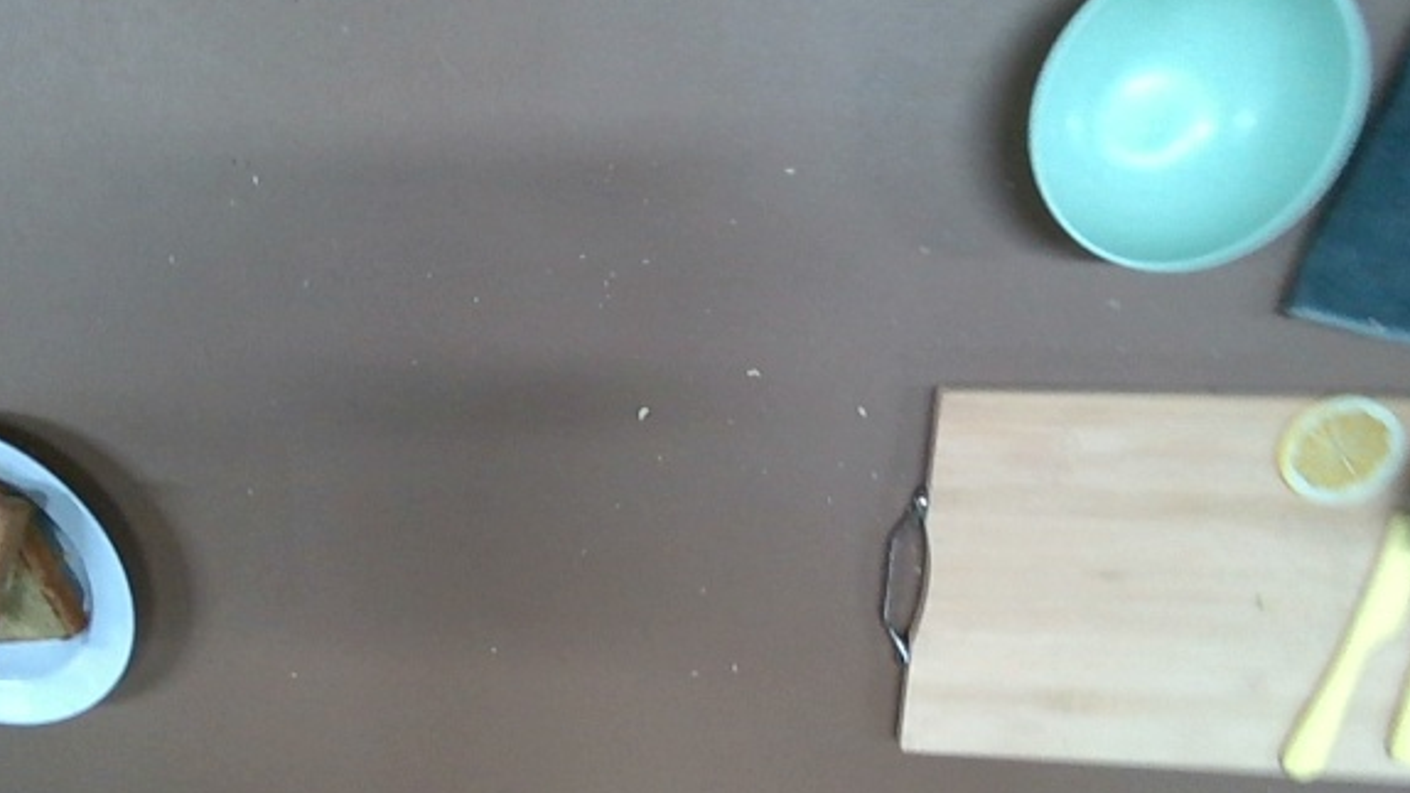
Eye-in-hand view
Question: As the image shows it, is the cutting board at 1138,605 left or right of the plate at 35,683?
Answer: right

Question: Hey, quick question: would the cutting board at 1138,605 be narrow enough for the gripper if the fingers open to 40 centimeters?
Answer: yes

